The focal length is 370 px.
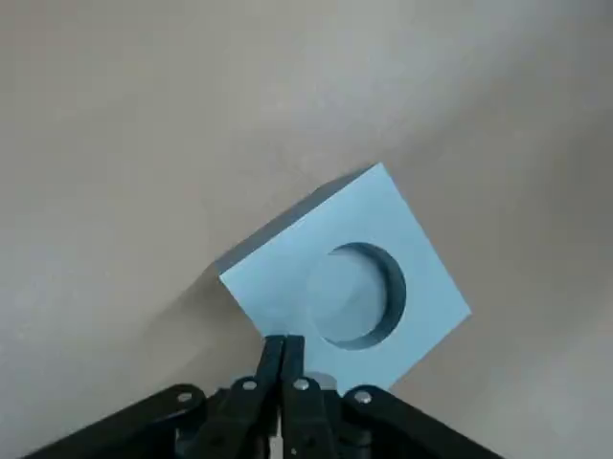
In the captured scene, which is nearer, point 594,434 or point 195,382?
point 195,382

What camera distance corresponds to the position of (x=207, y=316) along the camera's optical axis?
0.751ft

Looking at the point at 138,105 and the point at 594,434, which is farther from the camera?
the point at 594,434

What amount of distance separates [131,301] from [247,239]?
0.077m

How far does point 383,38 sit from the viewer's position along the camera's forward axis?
0.843ft

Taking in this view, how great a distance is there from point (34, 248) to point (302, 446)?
0.201 metres

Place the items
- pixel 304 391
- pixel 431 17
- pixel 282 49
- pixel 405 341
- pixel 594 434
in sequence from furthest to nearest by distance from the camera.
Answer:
pixel 594 434
pixel 431 17
pixel 282 49
pixel 405 341
pixel 304 391

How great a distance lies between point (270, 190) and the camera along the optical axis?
0.781 feet

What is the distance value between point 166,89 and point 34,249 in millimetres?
117

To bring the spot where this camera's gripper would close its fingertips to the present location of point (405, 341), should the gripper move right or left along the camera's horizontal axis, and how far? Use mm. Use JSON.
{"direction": "right", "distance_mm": 55}

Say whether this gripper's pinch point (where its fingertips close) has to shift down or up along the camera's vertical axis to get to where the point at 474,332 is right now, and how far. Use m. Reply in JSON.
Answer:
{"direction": "down", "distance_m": 0.023}

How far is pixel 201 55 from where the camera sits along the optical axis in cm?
22.5

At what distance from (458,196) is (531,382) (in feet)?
0.534

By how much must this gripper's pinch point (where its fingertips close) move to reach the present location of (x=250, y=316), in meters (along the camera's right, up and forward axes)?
(-0.016, 0.016, 0.000)

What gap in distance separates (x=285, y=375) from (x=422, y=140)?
207 mm

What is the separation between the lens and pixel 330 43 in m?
0.247

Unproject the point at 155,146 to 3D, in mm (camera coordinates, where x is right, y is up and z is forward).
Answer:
(-90, 52, 219)

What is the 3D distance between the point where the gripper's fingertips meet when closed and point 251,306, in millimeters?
26

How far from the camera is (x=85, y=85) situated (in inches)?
8.22

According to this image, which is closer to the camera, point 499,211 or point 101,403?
point 101,403

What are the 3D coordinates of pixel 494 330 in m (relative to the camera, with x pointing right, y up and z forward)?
(0.144, -0.074, 0.285)

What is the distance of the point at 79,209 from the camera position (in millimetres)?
209

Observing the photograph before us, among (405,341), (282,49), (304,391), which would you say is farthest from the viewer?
(282,49)

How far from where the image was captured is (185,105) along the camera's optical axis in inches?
8.79

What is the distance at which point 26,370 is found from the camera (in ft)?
0.667

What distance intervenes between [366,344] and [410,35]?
217 millimetres

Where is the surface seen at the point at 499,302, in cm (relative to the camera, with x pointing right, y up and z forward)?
(14.8, -5.3, 28.6)
